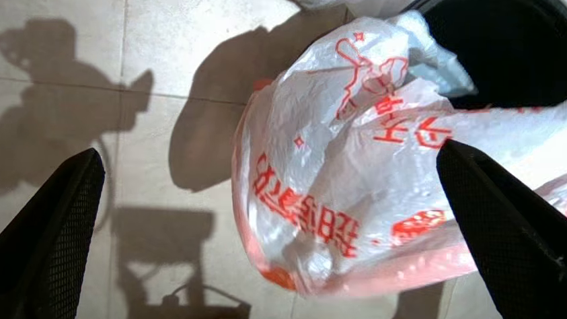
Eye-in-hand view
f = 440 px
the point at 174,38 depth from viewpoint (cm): 58.6
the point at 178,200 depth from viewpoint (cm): 63.9
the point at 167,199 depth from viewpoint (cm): 63.3
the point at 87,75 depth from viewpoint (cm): 56.1
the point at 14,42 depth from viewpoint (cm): 52.4
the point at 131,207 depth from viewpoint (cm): 61.9
